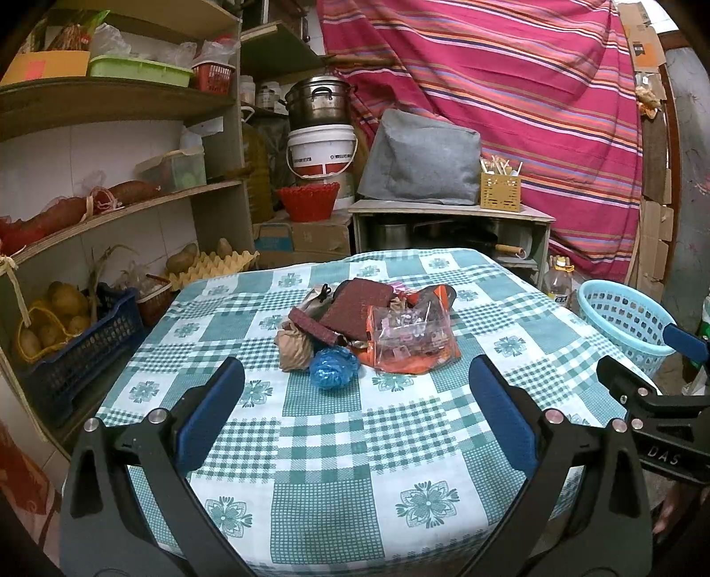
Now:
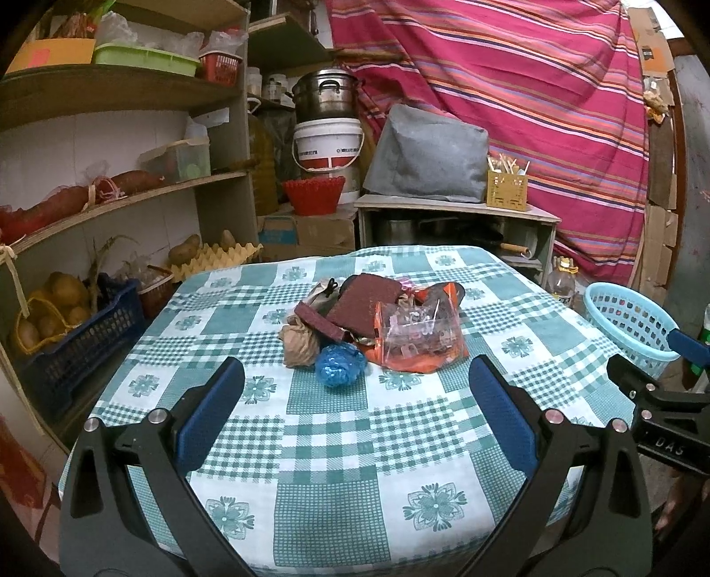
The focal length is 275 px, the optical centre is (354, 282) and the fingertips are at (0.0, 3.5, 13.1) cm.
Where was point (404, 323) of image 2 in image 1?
[396, 326]
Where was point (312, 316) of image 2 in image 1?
[305, 321]
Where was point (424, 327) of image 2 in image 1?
[415, 329]
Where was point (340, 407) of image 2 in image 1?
[334, 409]
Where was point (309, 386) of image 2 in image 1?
[304, 389]
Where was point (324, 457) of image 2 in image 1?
[319, 457]
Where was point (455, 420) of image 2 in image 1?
[447, 420]
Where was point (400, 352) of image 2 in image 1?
[392, 354]
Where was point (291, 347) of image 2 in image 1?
[285, 351]
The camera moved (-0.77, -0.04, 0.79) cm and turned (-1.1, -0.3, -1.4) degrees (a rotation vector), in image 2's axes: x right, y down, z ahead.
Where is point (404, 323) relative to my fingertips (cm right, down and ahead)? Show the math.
Match in image 1: (396, 326)
Lens distortion: small
With the camera's turn undone = (396, 326) rotated by (1.1, 0.3, 1.4) degrees = (396, 322)
Parallax in x = 396 - 404 = -8 px, too small to triangulate
Depth by eye: about 28.7 cm
Right of the camera = (x - centre x) * depth / focal length = (404 - 354) * 28.7 / 275 = 5.2 cm
Down from the camera = (y - centre y) * depth / focal length = (323 - 282) * 28.7 / 275 = 4.3 cm
From the fingertips = (right, down, depth) - fingertips = (5.2, 4.3, 28.7) - (0.0, 3.5, 13.1) = (5.2, 0.8, 15.6) cm
Between the fingers? no
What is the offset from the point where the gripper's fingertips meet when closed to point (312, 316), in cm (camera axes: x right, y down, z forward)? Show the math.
Match in image 1: (305, 321)
Lens distortion: small
With the camera's turn undone = (305, 321) rotated by (1.1, 0.3, 1.4) degrees = (306, 314)
Parallax in x = 306 - 312 = -6 px, too small to triangulate
Depth by eye: about 27.3 cm
Right of the camera = (x - centre x) * depth / focal length = (312 - 354) * 27.3 / 275 = -4.2 cm
Down from the camera = (y - centre y) * depth / focal length = (316 - 282) * 27.3 / 275 = 3.4 cm
From the fingertips = (right, down, depth) - fingertips = (-4.2, 3.4, 27.3) - (0.0, 3.5, 13.1) = (-4.2, -0.1, 14.2) cm
Between the fingers? no
